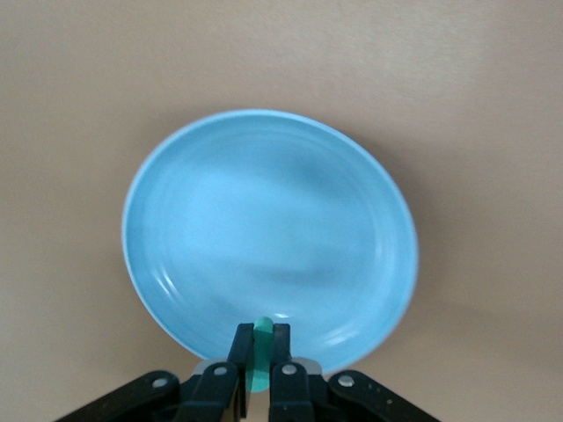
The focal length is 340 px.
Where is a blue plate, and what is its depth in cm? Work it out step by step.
Position in the image: (260, 214)
Edges: (123, 221), (416, 253)
Size in pixels = sqrt((416 - 123)^2 + (253 - 221)^2) = 295 px
Physical size: about 19.2 cm
Depth = focal length * physical size / size in pixels = 340 * 19.2 / 295 = 22.1 cm
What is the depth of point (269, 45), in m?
0.204
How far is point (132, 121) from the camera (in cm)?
23.1
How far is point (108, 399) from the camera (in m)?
0.101
